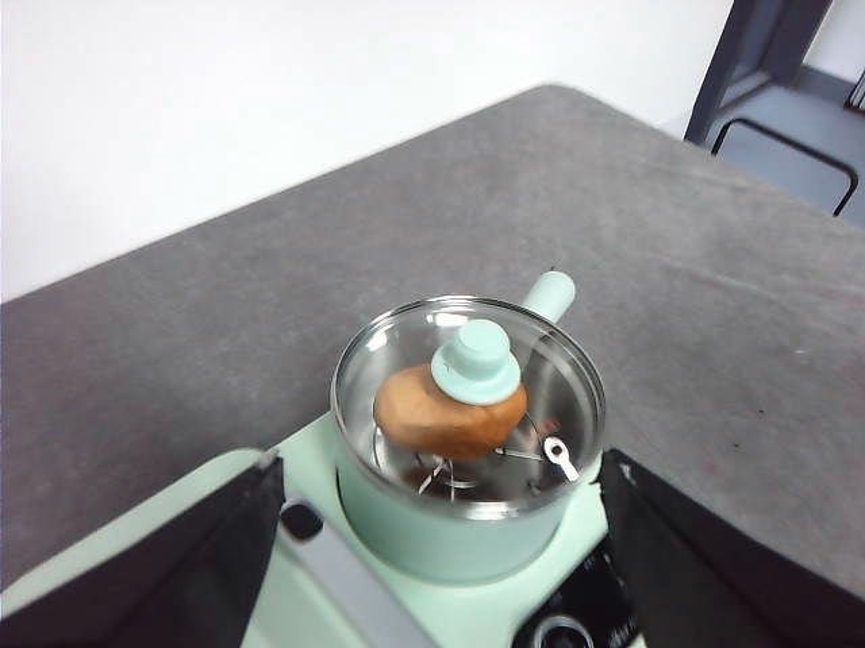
Under 30 centimeters from my fingertips to the small steamer at pixel (468, 519)?
Answer:
Yes.
Please report the distance between the fingertips and the lid at pixel (473, 362).
Answer:
20.5 centimeters.
Sideways adjustment for the potato at pixel (435, 416)?
Answer:
Left: 0.5 centimeters.
